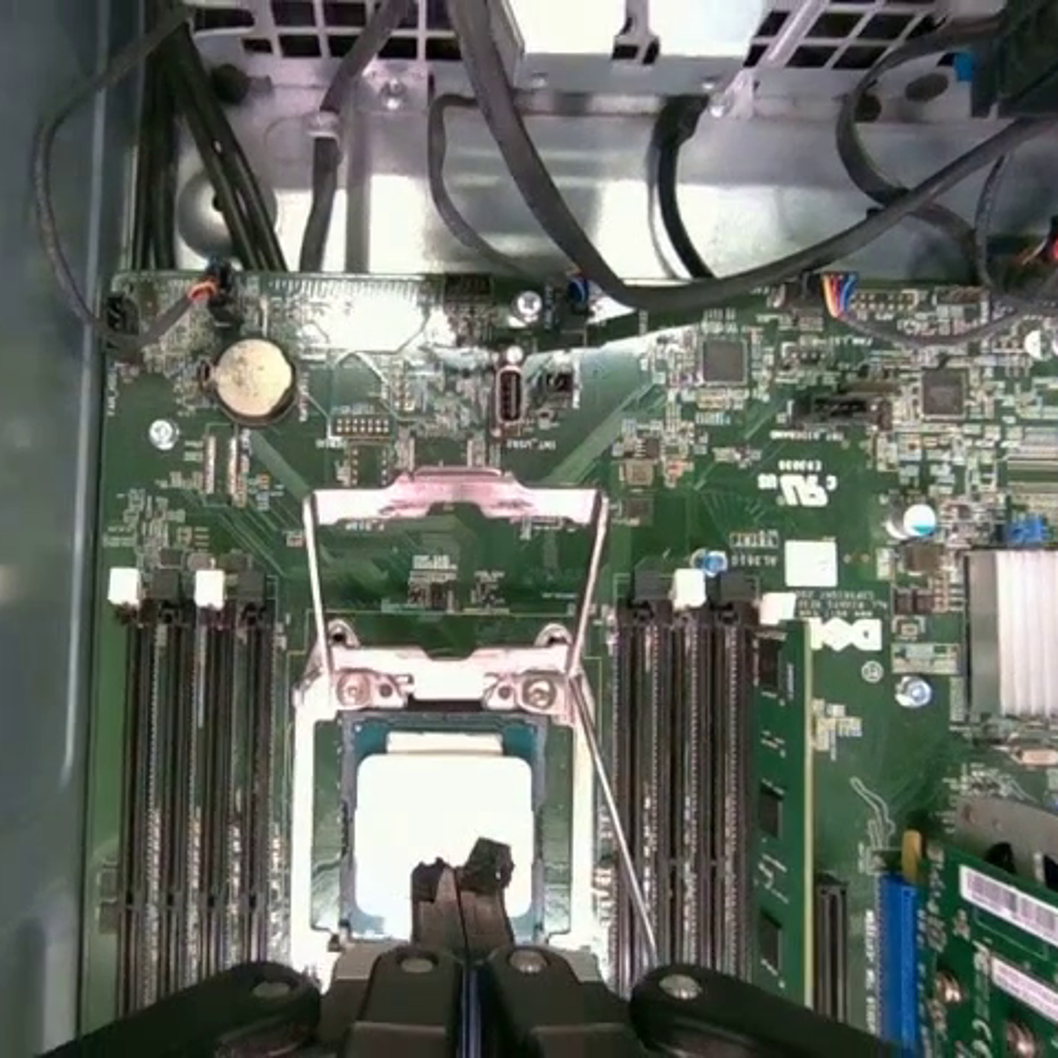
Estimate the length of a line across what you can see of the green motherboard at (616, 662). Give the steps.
Actual size ≈ 22.6 cm
Edge pixels: (96, 648), (971, 672)
Apparent size = √((971 - 96)² + (672 - 648)²) = 875 px
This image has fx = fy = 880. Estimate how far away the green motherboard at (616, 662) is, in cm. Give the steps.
Distance from the camera = focal length · actual size / apparent size = 880 · 22.6 / 875 = 22.7 cm
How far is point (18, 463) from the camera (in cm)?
18.7
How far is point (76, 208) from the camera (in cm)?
21.4
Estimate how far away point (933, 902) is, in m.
0.204
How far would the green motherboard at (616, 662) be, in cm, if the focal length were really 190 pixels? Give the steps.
Distance from the camera = focal length · actual size / apparent size = 190 · 22.6 / 875 = 4.9 cm
